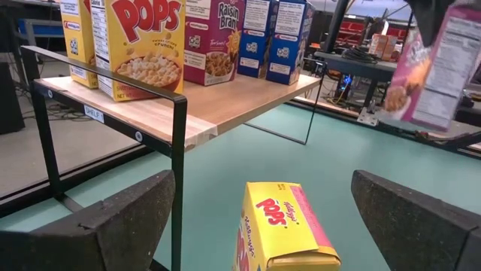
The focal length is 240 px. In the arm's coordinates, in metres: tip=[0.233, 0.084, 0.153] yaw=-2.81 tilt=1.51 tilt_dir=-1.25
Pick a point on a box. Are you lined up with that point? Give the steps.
Box: pixel (285, 225)
Spot straight below the gripper: below the image
Gap right in the image: about 0.021 m
Gap up in the image: about 0.018 m
Image right, in the arm's axes = (cos(yaw), sin(yaw)) = (cos(-2.81), sin(-2.81)) = (-0.946, -0.326)
Image up, in the arm's axes = (-sin(yaw), cos(yaw)) = (0.326, -0.946)
Move = gap right * image right + gap up * image up = 0.021 * (-0.946, -0.326) + 0.018 * (0.326, -0.946) = (-0.014, -0.024) m
Goal = tip + move = (0.233, 0.084) + (-0.014, -0.024) = (0.219, 0.060) m
Length of the move = sqrt((-0.014)^2 + (-0.024)^2) = 0.028 m
Lined up (within 0.02 m)? 0.028 >= 0.02, so no
